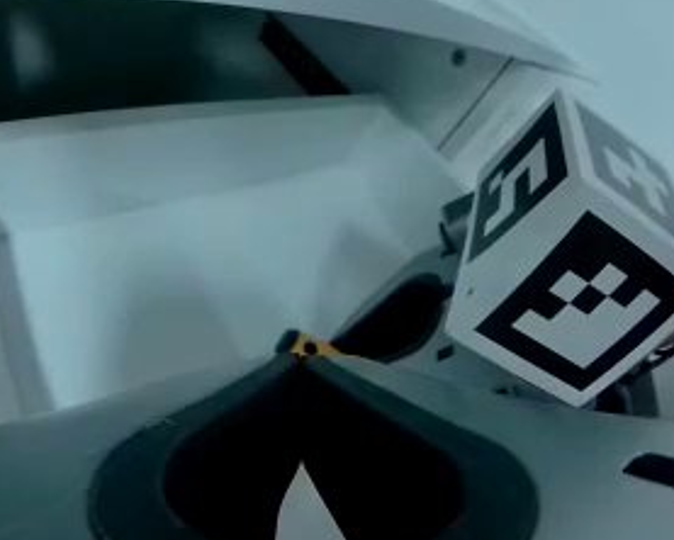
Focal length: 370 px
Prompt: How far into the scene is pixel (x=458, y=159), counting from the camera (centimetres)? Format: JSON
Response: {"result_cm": 33.7}

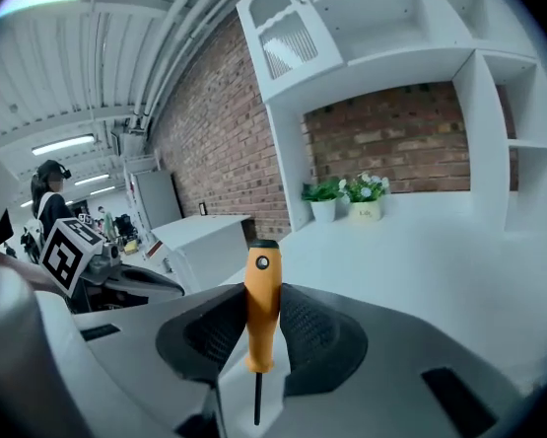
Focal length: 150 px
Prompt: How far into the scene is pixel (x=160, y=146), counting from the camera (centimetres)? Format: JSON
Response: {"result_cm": 212.7}

